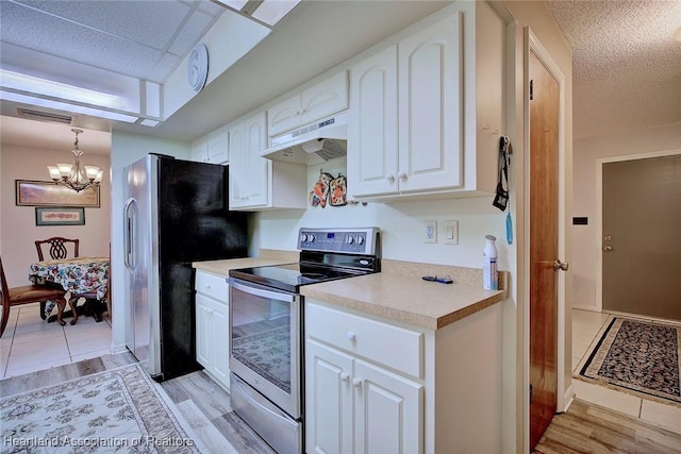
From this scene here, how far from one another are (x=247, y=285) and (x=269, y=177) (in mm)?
869

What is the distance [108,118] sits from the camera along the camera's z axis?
2723mm

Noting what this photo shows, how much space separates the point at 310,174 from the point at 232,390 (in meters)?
1.61

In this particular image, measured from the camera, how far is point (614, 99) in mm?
3043

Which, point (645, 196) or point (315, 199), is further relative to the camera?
point (645, 196)

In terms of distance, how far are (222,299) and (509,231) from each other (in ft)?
5.96

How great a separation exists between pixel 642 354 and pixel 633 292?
62.6 inches

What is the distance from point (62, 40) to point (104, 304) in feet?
11.1

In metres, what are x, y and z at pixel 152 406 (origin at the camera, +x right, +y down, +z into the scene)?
(-1.23, 1.18, 2.09)

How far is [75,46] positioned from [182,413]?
104 inches

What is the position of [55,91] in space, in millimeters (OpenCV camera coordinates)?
(-2195, -1042, 2453)

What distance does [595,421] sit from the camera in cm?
192

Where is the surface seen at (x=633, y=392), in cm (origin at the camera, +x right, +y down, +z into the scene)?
(204, 115, 221)

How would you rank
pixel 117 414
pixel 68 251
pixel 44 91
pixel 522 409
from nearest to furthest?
pixel 522 409
pixel 117 414
pixel 44 91
pixel 68 251

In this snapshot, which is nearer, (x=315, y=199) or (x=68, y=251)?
(x=315, y=199)

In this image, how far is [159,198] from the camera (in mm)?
2406

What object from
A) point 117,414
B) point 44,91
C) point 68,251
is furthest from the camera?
point 68,251

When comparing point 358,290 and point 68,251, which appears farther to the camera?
point 68,251

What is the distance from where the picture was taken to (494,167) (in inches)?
55.9

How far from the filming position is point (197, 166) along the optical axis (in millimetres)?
2662

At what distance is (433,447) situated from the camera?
1077mm

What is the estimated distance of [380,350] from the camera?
1.21m

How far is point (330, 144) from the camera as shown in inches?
79.7
